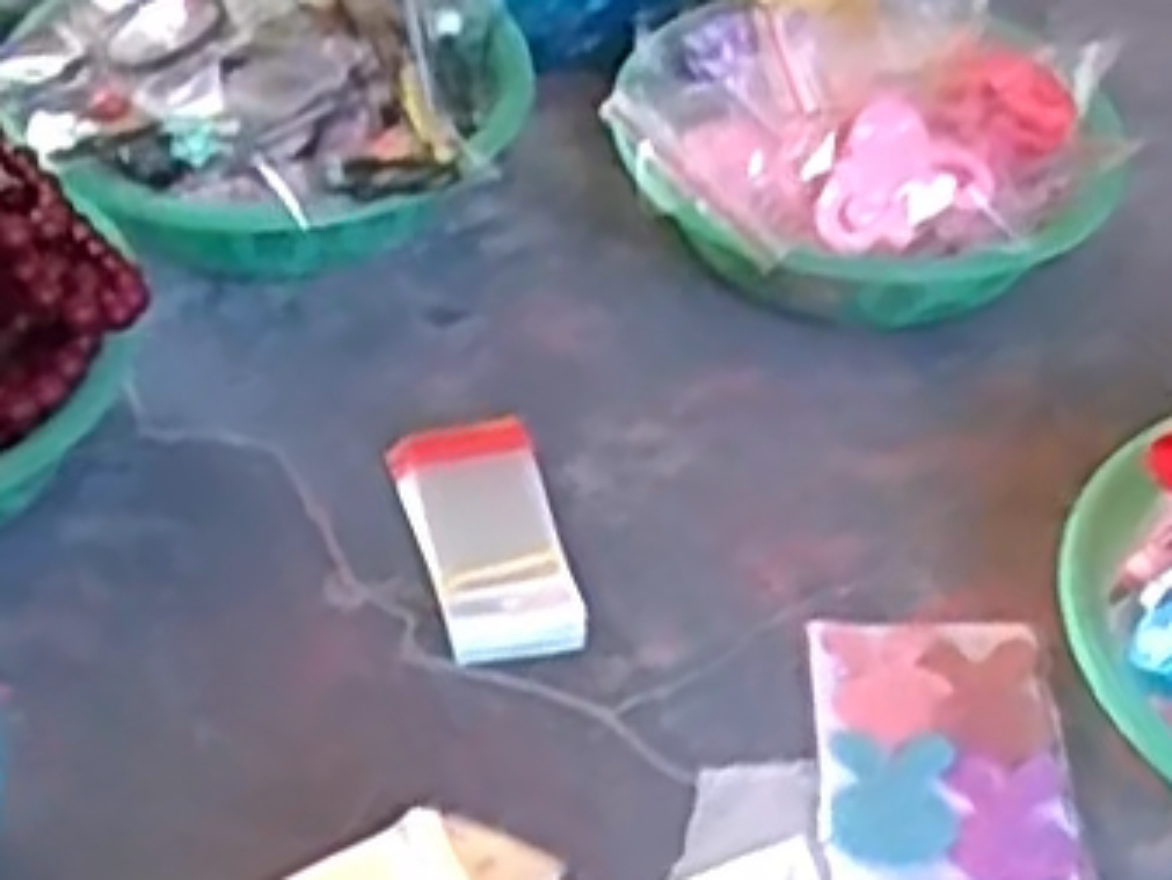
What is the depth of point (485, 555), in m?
0.805
